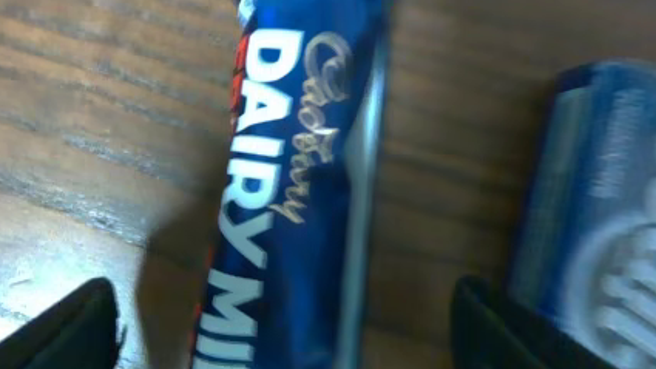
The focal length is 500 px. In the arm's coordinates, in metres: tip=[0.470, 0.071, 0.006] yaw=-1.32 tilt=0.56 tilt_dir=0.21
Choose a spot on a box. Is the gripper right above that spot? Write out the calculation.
Box: pixel (644, 244)
Spot straight below the gripper: (276, 317)
Gap right in the picture ≈ 0.066 m
Gap up in the picture ≈ 0.014 m
Picture right, in the arm's axes = (cos(yaw), sin(yaw)) = (cos(-1.32), sin(-1.32)) = (0.248, -0.969)
Picture up, in the arm's axes = (-sin(yaw), cos(yaw)) = (0.969, 0.248)
Move = gap right · picture right + gap up · picture up = 0.066 · (0.248, -0.969) + 0.014 · (0.969, 0.248) = (0.030, -0.060) m
New position = tip + move = (0.470, 0.071) + (0.030, -0.060) = (0.500, 0.011) m
Length of the move = √(0.030² + (-0.060)²) = 0.067 m
Lined up (within 0.02 m)? 0.067 ≥ 0.02, so no
